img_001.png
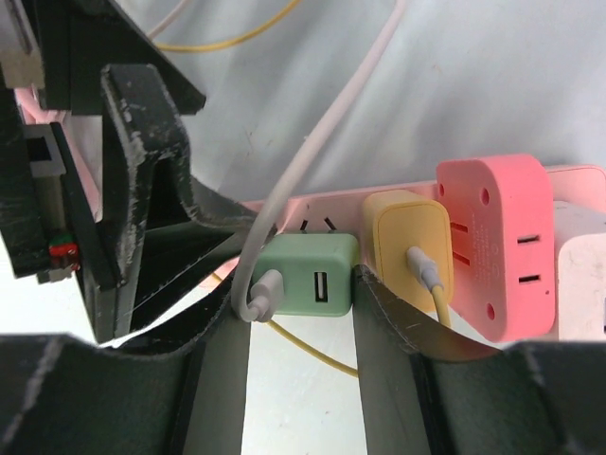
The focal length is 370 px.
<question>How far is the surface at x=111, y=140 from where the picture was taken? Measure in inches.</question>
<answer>2.9 inches</answer>
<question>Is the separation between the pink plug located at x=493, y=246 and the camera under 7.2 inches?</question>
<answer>yes</answer>
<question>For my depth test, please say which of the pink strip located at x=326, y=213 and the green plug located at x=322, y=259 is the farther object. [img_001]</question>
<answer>the pink strip</answer>
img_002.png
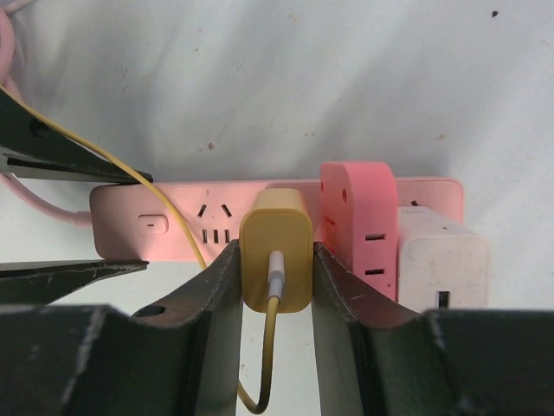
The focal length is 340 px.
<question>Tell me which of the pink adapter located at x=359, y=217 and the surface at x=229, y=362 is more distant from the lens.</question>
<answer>the pink adapter located at x=359, y=217</answer>
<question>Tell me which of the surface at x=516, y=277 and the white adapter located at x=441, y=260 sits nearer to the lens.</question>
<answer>the white adapter located at x=441, y=260</answer>
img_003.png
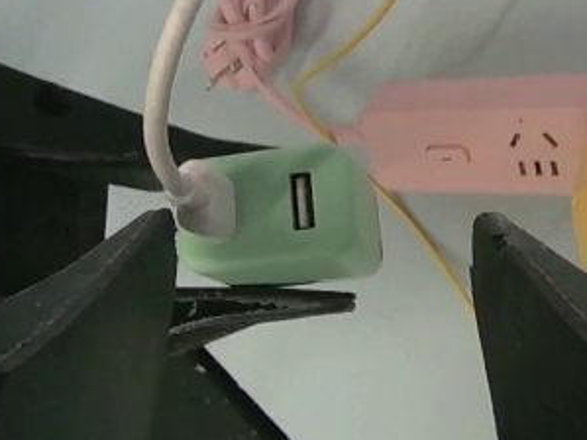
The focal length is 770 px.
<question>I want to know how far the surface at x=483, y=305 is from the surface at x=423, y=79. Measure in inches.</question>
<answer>8.1 inches</answer>
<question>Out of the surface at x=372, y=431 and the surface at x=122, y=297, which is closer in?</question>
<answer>the surface at x=122, y=297</answer>
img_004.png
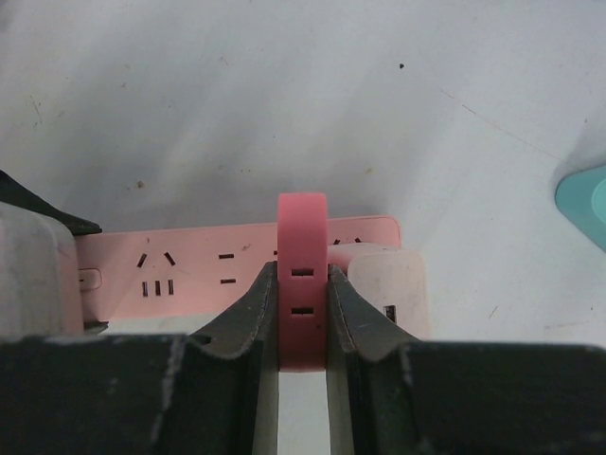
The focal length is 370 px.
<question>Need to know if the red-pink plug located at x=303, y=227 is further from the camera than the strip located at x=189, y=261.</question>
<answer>no</answer>
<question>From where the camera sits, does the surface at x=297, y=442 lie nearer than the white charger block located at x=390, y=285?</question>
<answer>no</answer>
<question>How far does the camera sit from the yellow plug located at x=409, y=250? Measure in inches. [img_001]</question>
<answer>5.7 inches</answer>
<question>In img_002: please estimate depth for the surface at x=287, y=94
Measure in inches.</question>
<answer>7.8 inches</answer>
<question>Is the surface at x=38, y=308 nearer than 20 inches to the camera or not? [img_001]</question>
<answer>yes</answer>
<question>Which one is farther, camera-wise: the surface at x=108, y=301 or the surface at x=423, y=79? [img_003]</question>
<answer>the surface at x=423, y=79</answer>
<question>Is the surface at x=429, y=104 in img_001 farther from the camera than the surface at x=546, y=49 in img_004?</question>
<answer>no</answer>
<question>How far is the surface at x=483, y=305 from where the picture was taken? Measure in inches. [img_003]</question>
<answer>5.3 inches</answer>
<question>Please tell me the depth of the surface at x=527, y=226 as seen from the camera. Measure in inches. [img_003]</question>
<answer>13.0 inches</answer>
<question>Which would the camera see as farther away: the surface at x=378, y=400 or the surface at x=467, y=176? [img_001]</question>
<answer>the surface at x=467, y=176</answer>
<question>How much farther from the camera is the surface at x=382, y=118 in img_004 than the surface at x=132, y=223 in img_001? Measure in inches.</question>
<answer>5.6 inches</answer>
